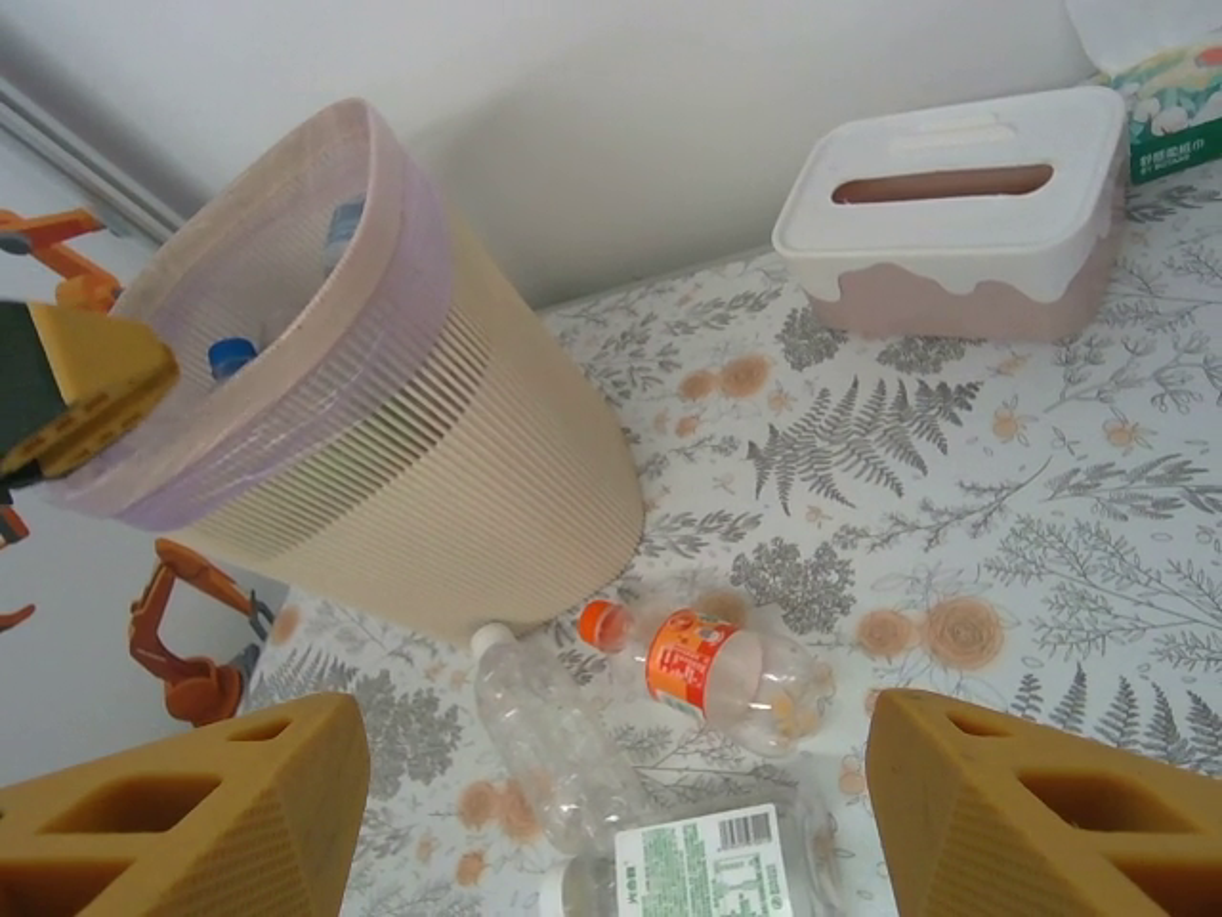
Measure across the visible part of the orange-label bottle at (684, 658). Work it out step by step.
Real span ~ 5.3 cm
Edges: (667, 704), (702, 615)
Apparent span = sqrt((702 - 667)**2 + (704 - 615)**2) = 96 px
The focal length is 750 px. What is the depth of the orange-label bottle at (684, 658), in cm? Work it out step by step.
Distance = focal length * real span / apparent span = 750 * 5.3 / 96 = 41.4 cm
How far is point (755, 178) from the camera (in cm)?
64.0
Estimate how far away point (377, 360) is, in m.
0.367
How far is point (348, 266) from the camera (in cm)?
33.6
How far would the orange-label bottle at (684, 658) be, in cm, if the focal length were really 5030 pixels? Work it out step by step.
Distance = focal length * real span / apparent span = 5030 * 5.3 / 96 = 277.7 cm
